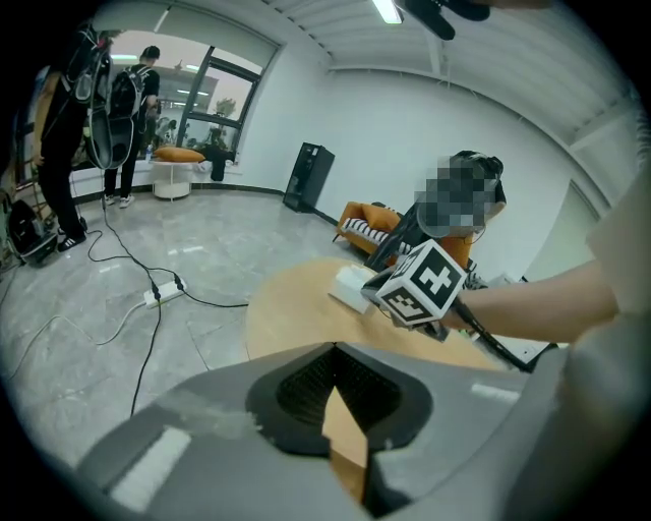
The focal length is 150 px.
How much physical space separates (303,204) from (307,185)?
0.29m

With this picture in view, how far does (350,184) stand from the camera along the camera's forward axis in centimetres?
210.2

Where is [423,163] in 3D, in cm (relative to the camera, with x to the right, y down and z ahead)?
(113.4, -124.2, 149.0)

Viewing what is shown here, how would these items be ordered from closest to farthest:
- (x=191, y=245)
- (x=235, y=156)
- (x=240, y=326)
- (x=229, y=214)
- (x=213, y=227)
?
(x=240, y=326), (x=191, y=245), (x=213, y=227), (x=229, y=214), (x=235, y=156)

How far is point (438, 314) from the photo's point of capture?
0.476 feet

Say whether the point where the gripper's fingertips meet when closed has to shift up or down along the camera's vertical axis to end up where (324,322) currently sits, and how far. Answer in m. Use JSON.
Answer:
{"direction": "down", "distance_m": 0.056}

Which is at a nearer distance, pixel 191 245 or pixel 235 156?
pixel 191 245

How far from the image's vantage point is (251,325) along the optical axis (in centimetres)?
22.4

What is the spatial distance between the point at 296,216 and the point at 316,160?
2.788 feet

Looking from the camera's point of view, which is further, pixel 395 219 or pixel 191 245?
pixel 395 219

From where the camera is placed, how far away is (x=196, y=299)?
1.973 feet

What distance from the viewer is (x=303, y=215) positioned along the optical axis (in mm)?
2251

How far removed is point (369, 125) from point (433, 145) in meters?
0.92

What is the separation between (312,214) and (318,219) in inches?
8.34

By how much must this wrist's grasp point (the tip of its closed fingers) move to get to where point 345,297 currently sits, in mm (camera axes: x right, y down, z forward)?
(26, 19, 228)

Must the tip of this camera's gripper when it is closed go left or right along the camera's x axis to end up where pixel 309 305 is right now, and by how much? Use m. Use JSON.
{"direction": "left", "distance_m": 0.050}

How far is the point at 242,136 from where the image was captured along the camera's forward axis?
1715mm

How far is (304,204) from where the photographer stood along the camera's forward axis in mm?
2293

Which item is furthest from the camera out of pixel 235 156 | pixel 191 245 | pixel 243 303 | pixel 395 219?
pixel 235 156

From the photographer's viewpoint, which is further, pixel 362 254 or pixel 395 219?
pixel 362 254

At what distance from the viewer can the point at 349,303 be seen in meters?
0.34

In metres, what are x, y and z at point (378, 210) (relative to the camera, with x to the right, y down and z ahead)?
(0.518, -0.589, 1.537)

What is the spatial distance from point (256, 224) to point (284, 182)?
173.0cm

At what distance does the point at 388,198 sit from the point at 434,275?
204.3 centimetres

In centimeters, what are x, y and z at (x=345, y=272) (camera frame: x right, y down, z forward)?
(3.5, 1.6, 35.4)

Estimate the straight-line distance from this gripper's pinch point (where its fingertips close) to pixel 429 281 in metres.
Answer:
0.12

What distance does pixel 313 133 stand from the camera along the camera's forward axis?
2.16 m
